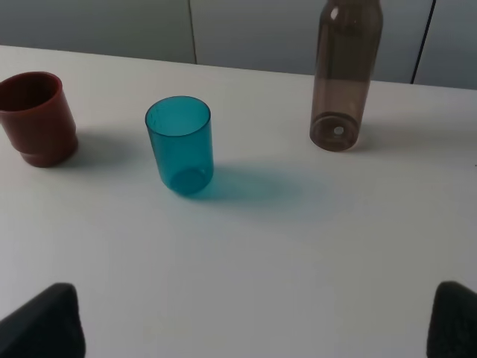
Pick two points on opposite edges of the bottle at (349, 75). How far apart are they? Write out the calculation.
Physical span ~ 6.1 cm
Edges: (315, 72), (369, 77)
Apparent span = sqrt((369 - 315)**2 + (77 - 72)**2) = 54 px
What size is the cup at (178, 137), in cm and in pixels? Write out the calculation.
Physical span ~ 11.3 cm
Edges: (176, 96), (182, 194)
Apparent span = sqrt((182 - 176)**2 + (194 - 96)**2) = 98 px
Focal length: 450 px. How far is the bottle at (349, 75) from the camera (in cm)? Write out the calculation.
Distance = focal length * physical span / apparent span = 450 * 6.1 / 54 = 50.8 cm
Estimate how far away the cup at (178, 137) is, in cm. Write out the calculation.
Distance = focal length * physical span / apparent span = 450 * 11.3 / 98 = 51.9 cm
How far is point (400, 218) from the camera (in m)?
0.505
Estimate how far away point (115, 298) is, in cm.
43.6
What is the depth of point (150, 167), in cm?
56.1
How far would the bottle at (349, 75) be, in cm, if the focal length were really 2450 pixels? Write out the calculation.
Distance = focal length * physical span / apparent span = 2450 * 6.1 / 54 = 276.8 cm
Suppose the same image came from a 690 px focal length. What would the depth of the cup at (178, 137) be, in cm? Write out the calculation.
Distance = focal length * physical span / apparent span = 690 * 11.3 / 98 = 79.6 cm
